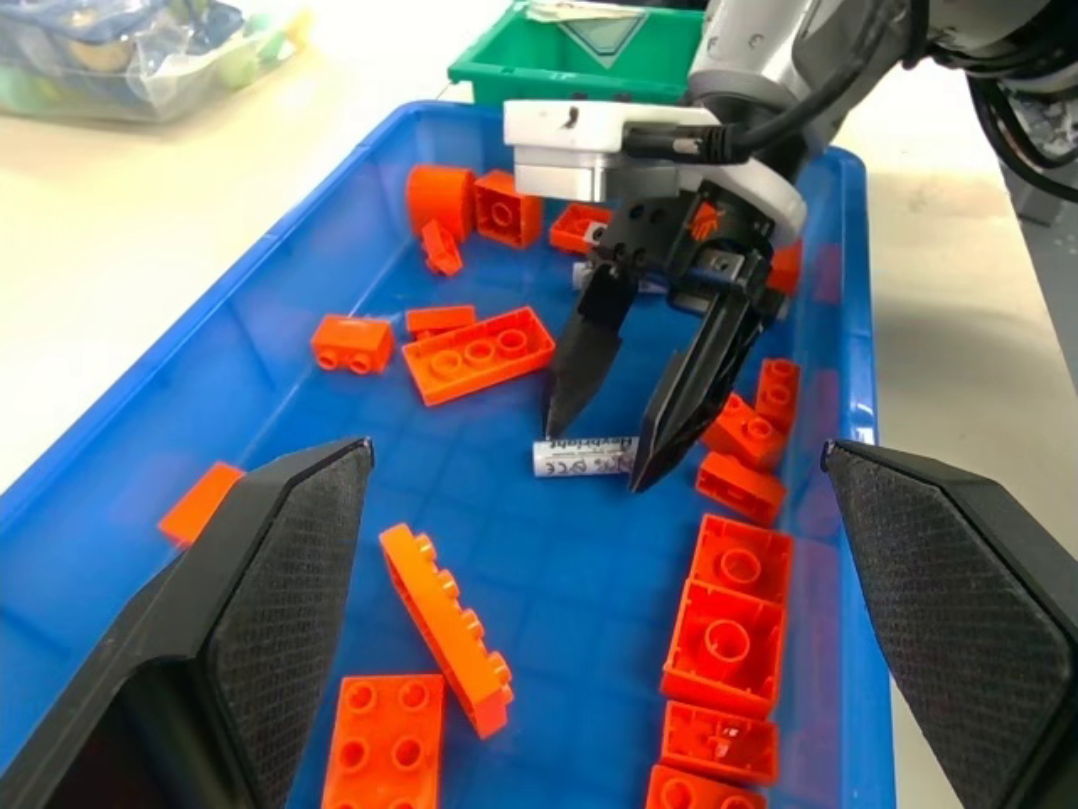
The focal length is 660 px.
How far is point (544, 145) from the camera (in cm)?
20.2
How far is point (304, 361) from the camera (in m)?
0.288
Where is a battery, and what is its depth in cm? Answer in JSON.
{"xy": [575, 455], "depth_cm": 24.7}
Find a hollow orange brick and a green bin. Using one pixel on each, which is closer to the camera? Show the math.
Hollow orange brick: at (477, 673), depth ≈ 17.6 cm
Green bin: at (634, 58), depth ≈ 42.5 cm
Depths: 17.6 < 42.5
Closer to the camera: hollow orange brick
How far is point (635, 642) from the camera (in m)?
0.208
